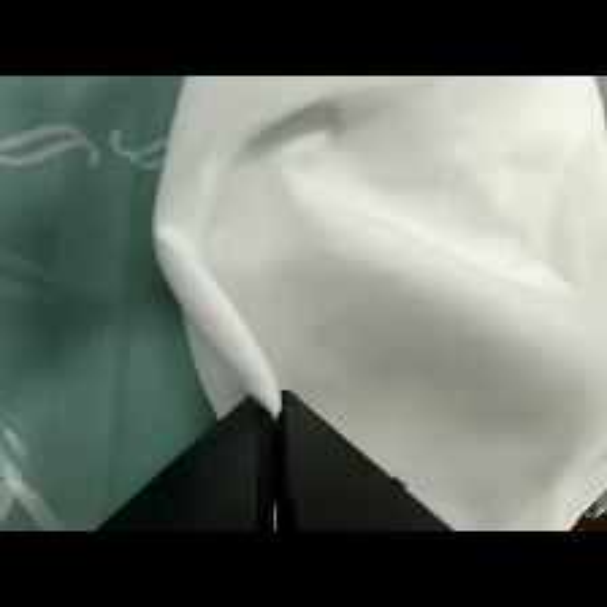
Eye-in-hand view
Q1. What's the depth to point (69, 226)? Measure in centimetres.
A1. 15.3 cm

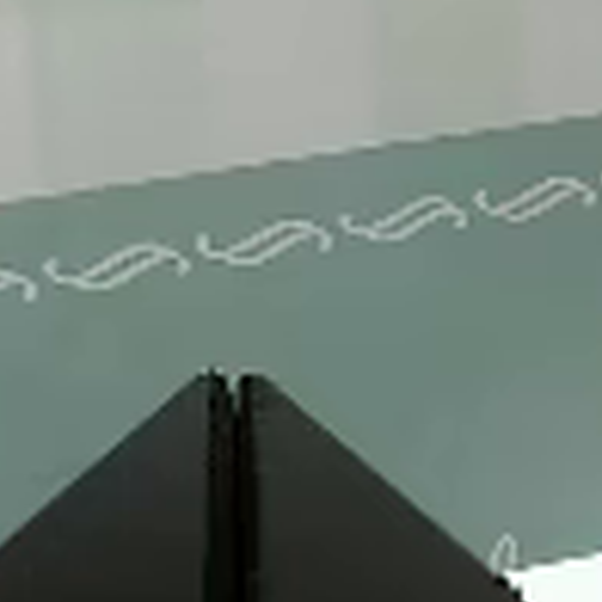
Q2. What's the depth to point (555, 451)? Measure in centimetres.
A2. 39.0 cm

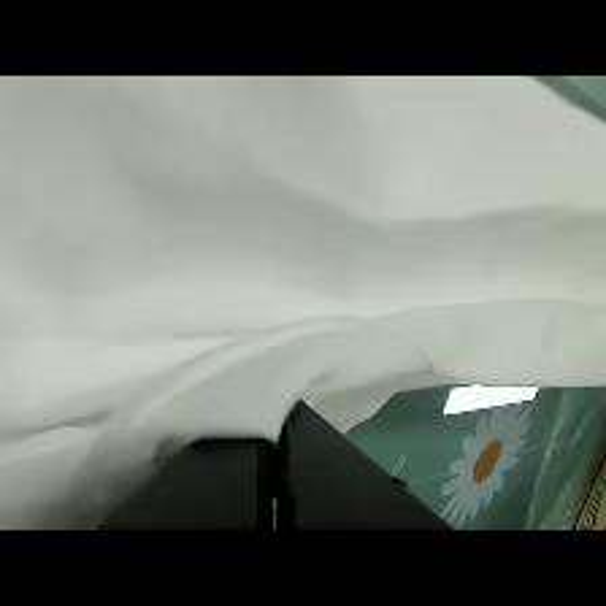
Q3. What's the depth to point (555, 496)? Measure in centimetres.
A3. 70.4 cm

